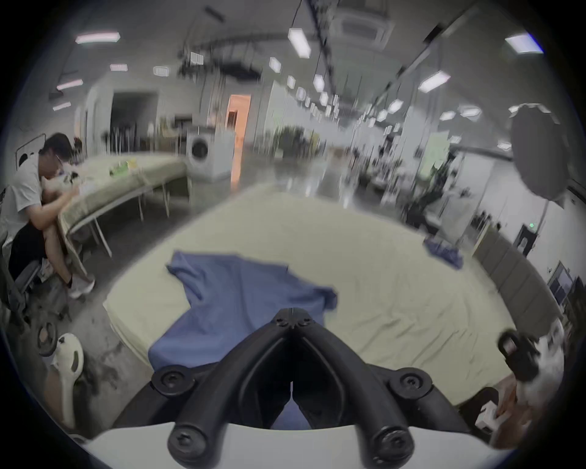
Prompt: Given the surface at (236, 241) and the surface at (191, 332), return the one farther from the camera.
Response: The surface at (236, 241).

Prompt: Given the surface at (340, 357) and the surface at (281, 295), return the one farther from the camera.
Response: The surface at (281, 295).

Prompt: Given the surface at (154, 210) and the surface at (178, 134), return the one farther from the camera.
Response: The surface at (178, 134).

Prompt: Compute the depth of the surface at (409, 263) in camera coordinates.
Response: About 69.6 centimetres.

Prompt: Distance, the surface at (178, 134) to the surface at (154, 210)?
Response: About 163.7 centimetres.

